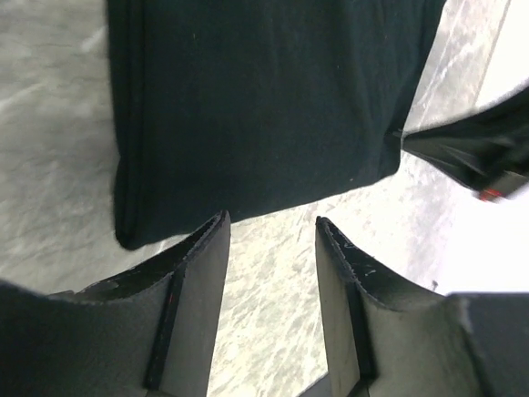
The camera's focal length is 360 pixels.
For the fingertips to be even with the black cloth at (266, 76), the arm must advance 9.7 centimeters.
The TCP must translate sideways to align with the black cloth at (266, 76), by 0.7 centimeters to the left.
